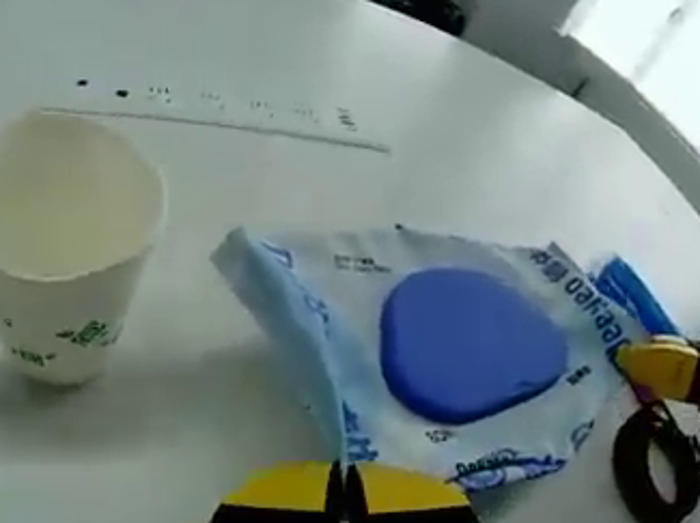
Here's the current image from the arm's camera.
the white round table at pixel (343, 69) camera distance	44 cm
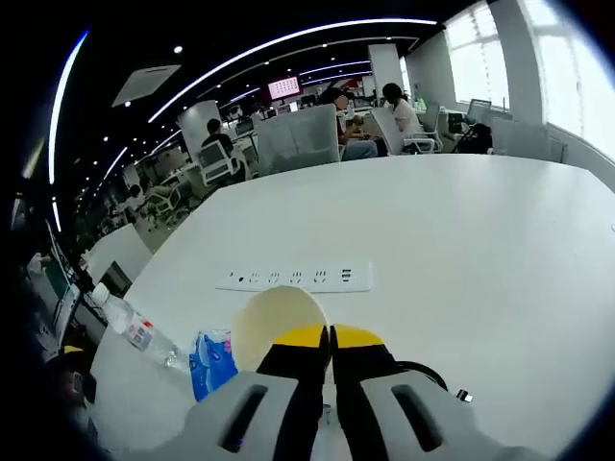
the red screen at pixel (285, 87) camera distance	255 cm
